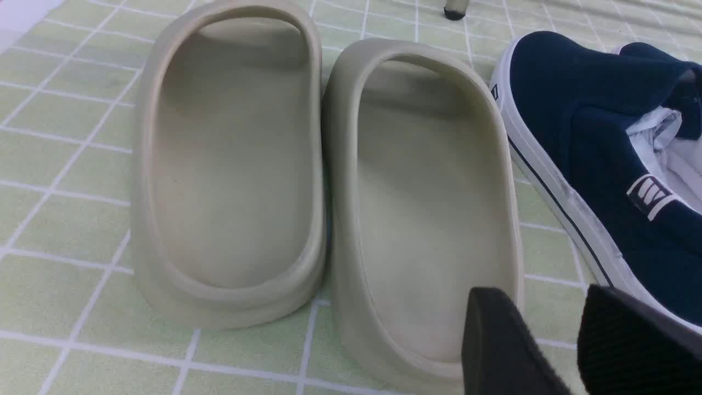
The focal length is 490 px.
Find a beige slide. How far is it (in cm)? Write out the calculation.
Position in the image: (425, 232)
Opposite edges: (332, 221), (516, 209)
Size in the image = √((516 - 332)² + (221 - 209)²) = 184 px
Real size ≈ 9.1 cm
Distance from the camera = focal length × real size / size in the image = 490 × 9.1 / 184 = 24.2 cm
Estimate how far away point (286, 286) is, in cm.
21.0
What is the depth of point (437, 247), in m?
0.250
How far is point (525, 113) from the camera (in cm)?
32.8
